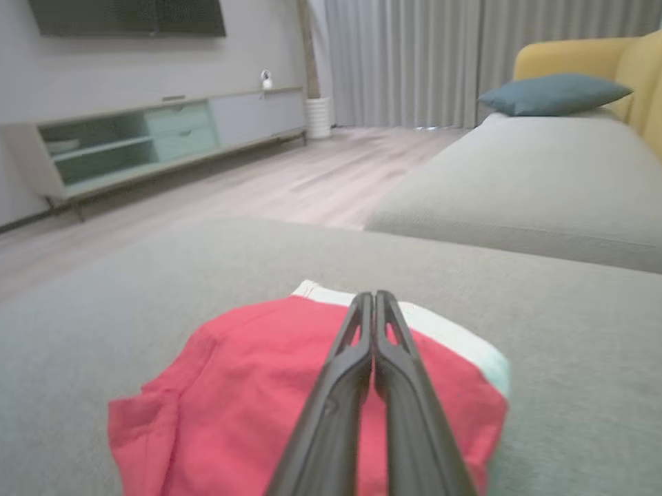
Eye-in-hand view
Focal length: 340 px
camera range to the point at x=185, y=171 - 108.3 inches.
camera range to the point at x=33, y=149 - 70.5 inches.
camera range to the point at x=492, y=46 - 122.2 inches.
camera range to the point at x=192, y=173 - 104.3 inches.
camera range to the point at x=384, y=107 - 153.1 inches.
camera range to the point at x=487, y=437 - 5.3 inches.
